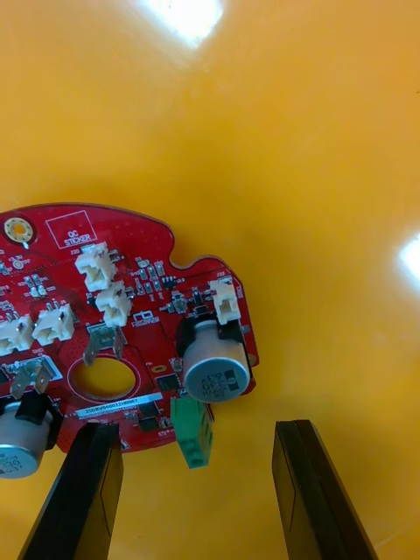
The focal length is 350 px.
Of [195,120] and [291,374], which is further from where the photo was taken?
[291,374]

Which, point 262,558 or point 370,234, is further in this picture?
point 262,558

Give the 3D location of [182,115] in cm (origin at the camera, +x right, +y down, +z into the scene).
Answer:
(-0.5, -3.8, 8.2)

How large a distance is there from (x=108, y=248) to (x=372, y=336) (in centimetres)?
8.4

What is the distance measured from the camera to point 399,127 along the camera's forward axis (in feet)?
0.276

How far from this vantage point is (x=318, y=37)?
0.077 meters

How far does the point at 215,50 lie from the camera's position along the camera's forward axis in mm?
77

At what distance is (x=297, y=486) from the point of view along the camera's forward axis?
7.9 cm

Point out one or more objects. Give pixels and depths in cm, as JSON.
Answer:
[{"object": "round red circuit board", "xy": [132, 297], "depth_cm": 8.7}]

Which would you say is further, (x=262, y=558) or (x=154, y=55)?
(x=262, y=558)

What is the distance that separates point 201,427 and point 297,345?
3.9cm

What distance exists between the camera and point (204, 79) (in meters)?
0.079

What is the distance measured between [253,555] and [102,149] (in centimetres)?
17.4

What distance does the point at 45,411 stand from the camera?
0.101m

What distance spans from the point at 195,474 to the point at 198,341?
0.244 ft

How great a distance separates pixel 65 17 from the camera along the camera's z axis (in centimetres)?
7.4

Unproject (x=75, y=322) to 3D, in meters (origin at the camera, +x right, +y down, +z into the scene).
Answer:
(-0.033, 0.013, 0.089)

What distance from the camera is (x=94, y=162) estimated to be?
0.282 ft
